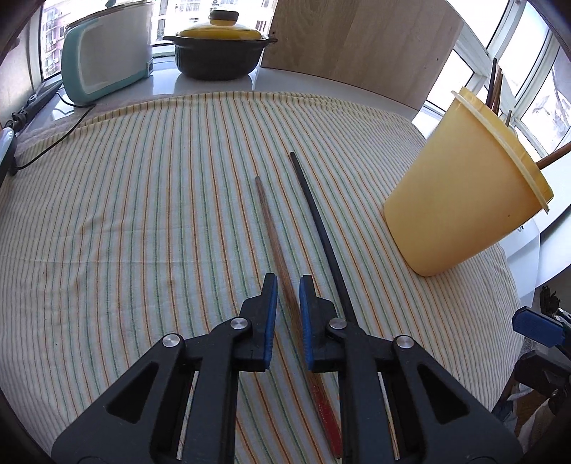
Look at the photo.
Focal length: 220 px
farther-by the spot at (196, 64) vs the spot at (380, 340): 7.1 inches
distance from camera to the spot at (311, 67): 15.6 inches
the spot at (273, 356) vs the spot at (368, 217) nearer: The spot at (273, 356)
